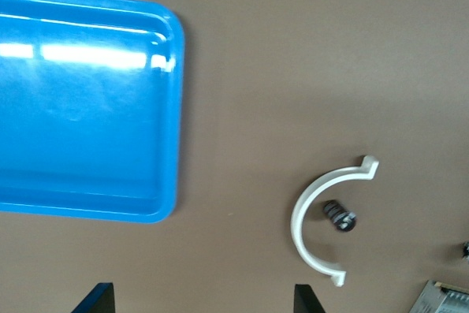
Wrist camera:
Query: Reading the camera's view from left to right, is the gripper reached before the capacitor at [340, 217]?
Result: Yes.
Query: Which half of the photo could you skip when looking for the white curved clip at [365, 172], left or right?
Result: Left.
Query: Would the white curved clip at [365, 172] survive a crop that discards the left half of the image?
Result: Yes.
